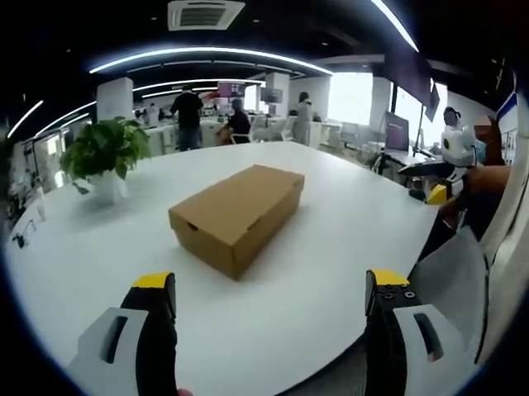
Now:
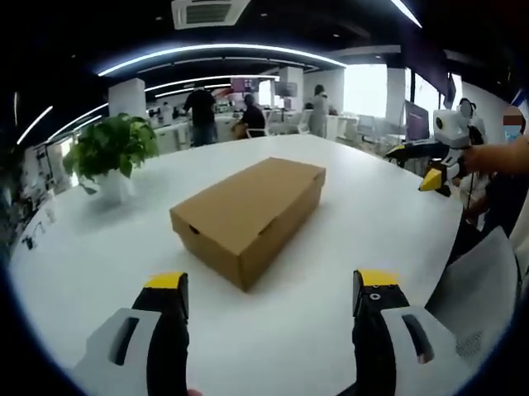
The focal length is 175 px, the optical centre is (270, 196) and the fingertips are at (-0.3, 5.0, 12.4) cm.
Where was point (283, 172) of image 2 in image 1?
[267, 179]
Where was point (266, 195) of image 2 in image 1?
[252, 198]
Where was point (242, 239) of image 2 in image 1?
[234, 233]
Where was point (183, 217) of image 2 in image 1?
[182, 215]
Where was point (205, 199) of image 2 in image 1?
[200, 200]
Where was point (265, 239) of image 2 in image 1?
[253, 234]
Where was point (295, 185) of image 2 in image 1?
[277, 189]
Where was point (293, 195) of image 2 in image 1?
[276, 198]
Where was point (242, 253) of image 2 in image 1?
[235, 244]
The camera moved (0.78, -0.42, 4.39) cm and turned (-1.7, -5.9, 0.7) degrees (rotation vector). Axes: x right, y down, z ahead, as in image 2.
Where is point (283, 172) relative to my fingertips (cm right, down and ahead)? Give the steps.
Same point in image 1: (267, 179)
Lens distortion: small
With the camera's turn undone = (267, 179) rotated by (1.7, 5.9, -0.7) degrees = (285, 174)
Parallax in x = 285 − 283 = 2 px, too small to triangulate
Depth by eye ≈ 36.6 cm
Right of the camera = (x − centre x) × depth ÷ focal length = (283 − 270) × 36.6 ÷ 175 = 2.7 cm
Down from the camera = (y − centre y) × depth ÷ focal length = (172 − 196) × 36.6 ÷ 175 = -5.0 cm
From the fingertips = (right, down, depth) − fingertips = (2.7, -5.0, 36.6) − (-0.3, 5.0, 12.4) = (3.0, -10.0, 24.2) cm
Would closing now pinch that exact spot? no
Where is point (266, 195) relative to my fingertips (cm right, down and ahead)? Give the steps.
Same point in image 1: (252, 198)
Lens distortion: small
With the camera's turn undone = (252, 198) rotated by (1.7, 5.9, -0.7) degrees = (270, 193)
Parallax in x = 270 − 266 = 4 px, too small to triangulate
Depth by eye ≈ 28.6 cm
Right of the camera = (x − centre x) × depth ÷ focal length = (266 − 270) × 28.6 ÷ 175 = -0.7 cm
Down from the camera = (y − centre y) × depth ÷ focal length = (195 − 196) × 28.6 ÷ 175 = -0.2 cm
From the fingertips = (right, down, depth) − fingertips = (-0.7, -0.2, 28.6) − (-0.3, 5.0, 12.4) = (-0.4, -5.2, 16.2) cm
Would closing now pinch that exact spot? no
